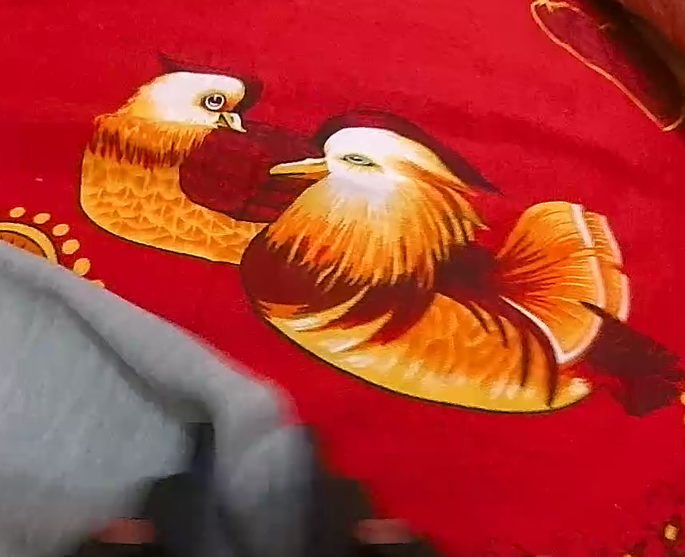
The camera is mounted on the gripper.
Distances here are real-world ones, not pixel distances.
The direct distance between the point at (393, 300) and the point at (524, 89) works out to 149 mm.
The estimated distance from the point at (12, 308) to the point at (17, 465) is 45 mm.
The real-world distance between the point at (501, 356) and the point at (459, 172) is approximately 72 mm.
